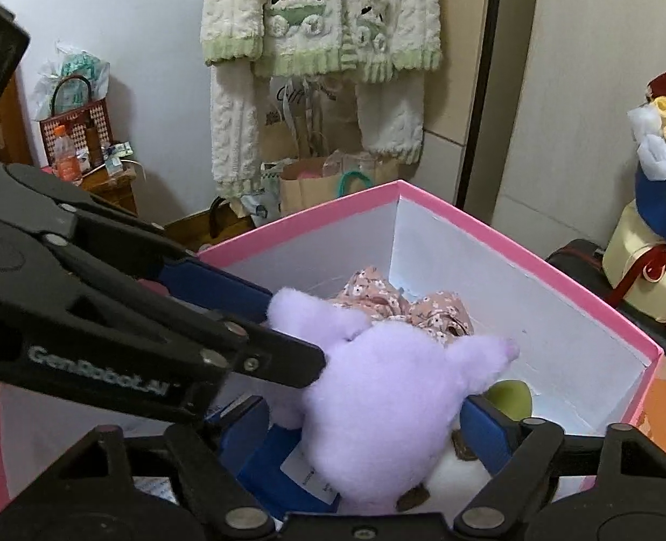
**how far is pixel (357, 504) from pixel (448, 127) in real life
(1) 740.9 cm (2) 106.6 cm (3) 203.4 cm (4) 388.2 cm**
2

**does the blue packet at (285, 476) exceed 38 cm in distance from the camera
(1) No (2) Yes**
1

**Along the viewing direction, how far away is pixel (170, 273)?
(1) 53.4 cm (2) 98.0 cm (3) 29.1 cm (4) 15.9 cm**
4

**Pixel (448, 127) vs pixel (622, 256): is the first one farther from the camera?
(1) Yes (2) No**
1

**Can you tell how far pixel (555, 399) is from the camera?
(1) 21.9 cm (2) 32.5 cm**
1

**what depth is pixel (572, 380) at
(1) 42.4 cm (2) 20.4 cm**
2

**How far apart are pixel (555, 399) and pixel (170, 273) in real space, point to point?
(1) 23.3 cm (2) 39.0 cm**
1

